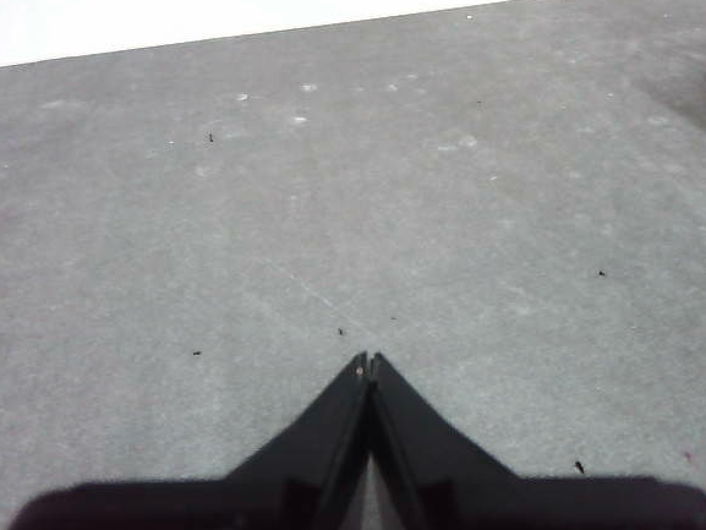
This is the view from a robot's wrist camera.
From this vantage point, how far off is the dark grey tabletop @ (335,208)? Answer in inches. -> 15
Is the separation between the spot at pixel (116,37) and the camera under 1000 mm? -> yes
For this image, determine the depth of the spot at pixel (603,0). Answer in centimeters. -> 69
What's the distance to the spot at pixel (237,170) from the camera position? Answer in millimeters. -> 425
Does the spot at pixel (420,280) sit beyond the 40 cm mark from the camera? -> no
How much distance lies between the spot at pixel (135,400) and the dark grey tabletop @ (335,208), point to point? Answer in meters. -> 0.18
